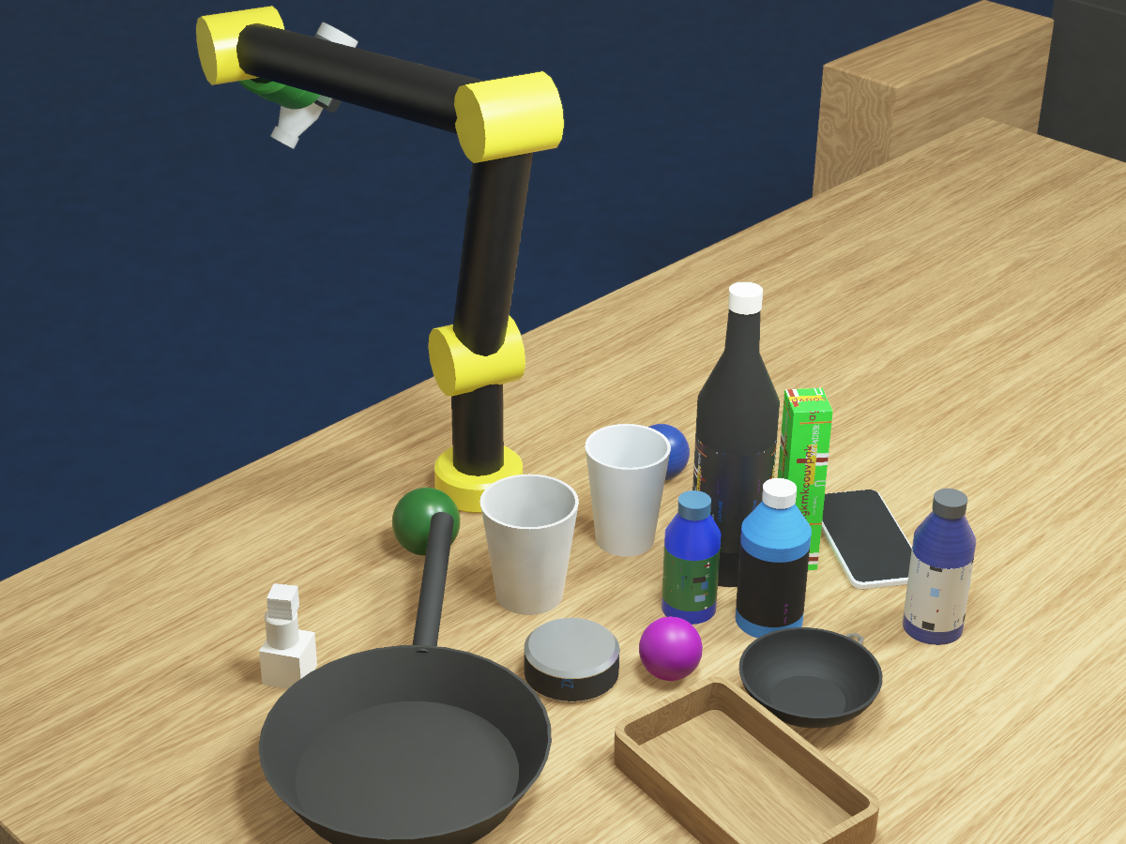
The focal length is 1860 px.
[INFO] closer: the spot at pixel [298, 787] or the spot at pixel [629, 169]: the spot at pixel [298, 787]
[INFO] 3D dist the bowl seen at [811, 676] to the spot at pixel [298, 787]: 0.46m
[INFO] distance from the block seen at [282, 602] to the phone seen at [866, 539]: 0.59m
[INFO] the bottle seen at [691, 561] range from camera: 1.69m
